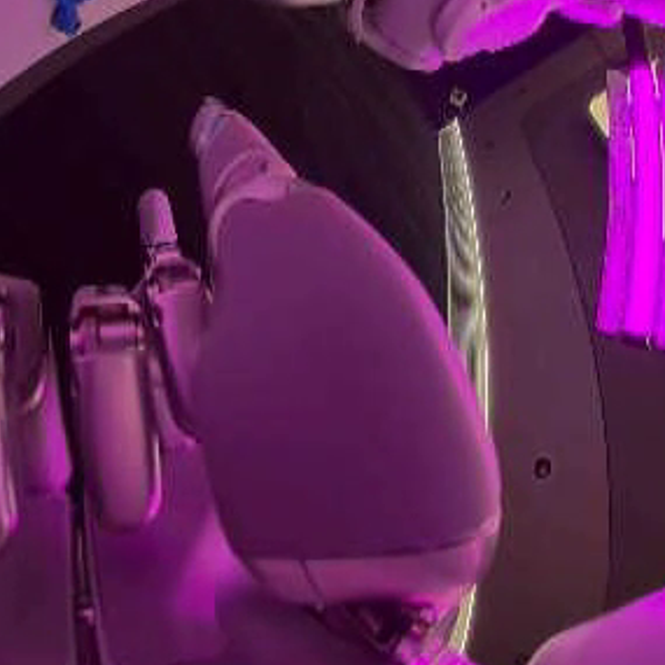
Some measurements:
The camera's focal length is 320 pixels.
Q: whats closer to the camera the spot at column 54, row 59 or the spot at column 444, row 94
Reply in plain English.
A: Should be the spot at column 54, row 59.
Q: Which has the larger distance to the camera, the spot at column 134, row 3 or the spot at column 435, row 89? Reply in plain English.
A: The spot at column 435, row 89 sits farther back.
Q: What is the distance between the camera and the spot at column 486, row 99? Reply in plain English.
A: I'd estimate 2.37 m.
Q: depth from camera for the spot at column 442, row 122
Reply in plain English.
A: Approximately 2.50 m.
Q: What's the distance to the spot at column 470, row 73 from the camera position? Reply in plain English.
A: About 2.24 m from the camera.
